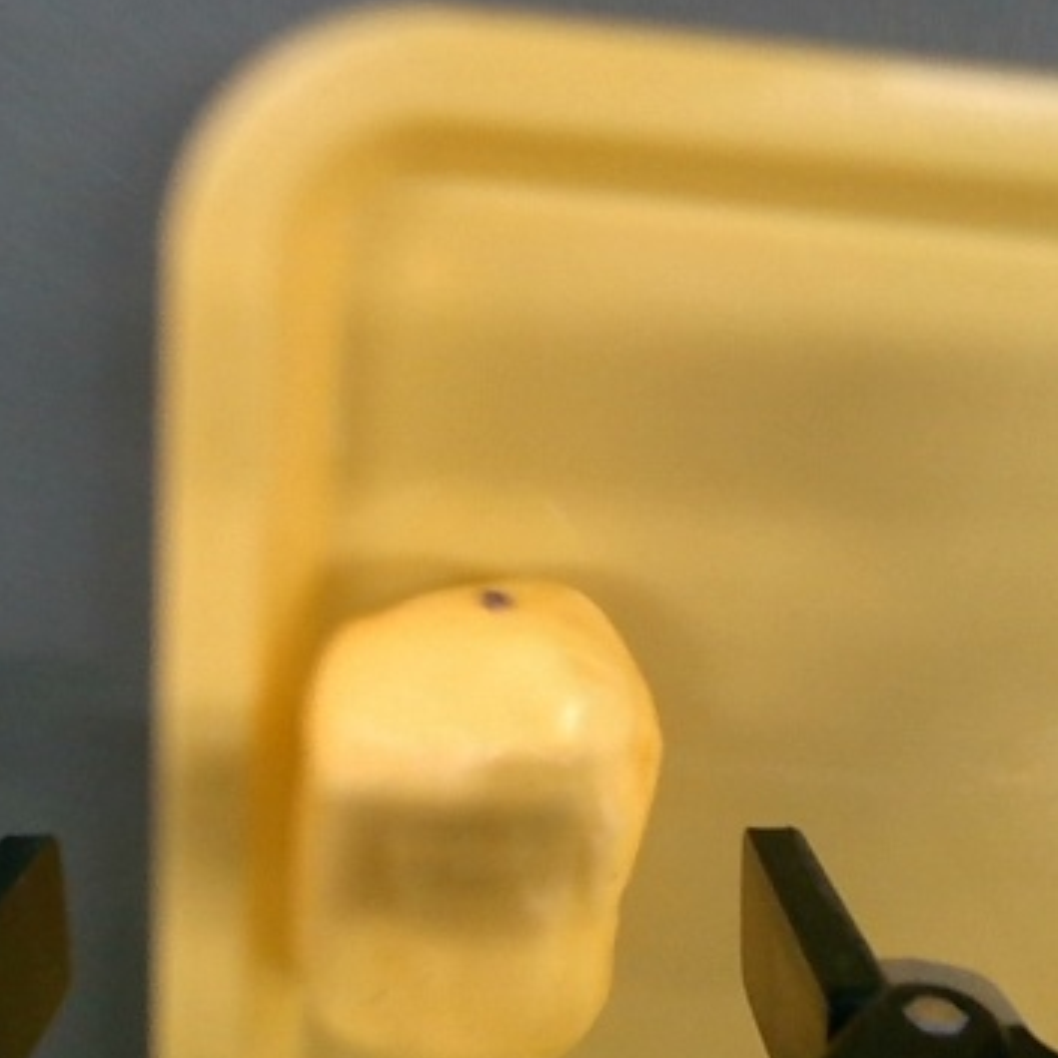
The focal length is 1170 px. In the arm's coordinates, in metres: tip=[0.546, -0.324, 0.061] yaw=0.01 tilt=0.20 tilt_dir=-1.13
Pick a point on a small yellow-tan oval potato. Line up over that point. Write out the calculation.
Small yellow-tan oval potato: pixel (481, 813)
Spot straight below the gripper: (404, 849)
Error right in the image: about 0.011 m
Error up in the image: about 0.006 m
Image right, in the arm's axes = (cos(yaw), sin(yaw)) = (cos(0.01), sin(0.01)) = (1.000, 0.010)
Image up, in the arm's axes = (-sin(yaw), cos(yaw)) = (-0.010, 1.000)
Move = error right * image right + error up * image up = 0.011 * (1.000, 0.010) + 0.006 * (-0.010, 1.000) = (0.011, 0.006) m
Goal = tip + move = (0.546, -0.324) + (0.011, 0.006) = (0.557, -0.318) m
Length of the move = sqrt(0.011^2 + 0.006^2) = 0.013 m
Lined up before moving (within 0.02 m)? 0.013 < 0.02, so yes
